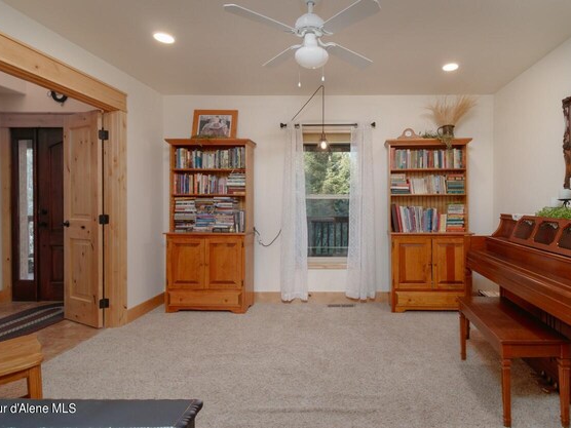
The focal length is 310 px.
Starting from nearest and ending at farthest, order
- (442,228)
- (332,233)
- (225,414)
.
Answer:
(225,414)
(442,228)
(332,233)

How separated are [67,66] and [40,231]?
7.96 feet

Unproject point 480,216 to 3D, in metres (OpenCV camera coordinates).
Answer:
(2.41, 0.03, 3.76)

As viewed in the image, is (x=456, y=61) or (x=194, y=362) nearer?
(x=194, y=362)

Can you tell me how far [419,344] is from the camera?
2607mm

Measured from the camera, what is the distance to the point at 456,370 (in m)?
2.17

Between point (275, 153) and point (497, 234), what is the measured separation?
2.55 meters

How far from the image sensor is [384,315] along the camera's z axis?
3329 millimetres

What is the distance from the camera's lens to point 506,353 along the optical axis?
62.0 inches

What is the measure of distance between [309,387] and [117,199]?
2526mm

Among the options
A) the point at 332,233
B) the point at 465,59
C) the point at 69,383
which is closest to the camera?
the point at 69,383

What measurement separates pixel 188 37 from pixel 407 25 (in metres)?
1.72

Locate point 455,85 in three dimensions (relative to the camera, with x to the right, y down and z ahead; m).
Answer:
(1.92, -1.45, 3.45)

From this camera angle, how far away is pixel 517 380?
2024 millimetres

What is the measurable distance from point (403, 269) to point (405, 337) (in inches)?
34.0

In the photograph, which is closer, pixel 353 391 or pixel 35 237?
pixel 353 391

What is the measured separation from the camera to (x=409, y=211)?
3.56 meters

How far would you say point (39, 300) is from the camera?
4.12 meters

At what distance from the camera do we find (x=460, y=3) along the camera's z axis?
2.04m

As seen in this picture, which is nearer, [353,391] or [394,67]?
[353,391]

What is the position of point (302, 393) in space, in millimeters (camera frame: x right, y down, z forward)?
(110, 1132, 1968)

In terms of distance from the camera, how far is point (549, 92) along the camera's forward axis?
270 cm

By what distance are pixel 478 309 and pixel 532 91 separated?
233 centimetres
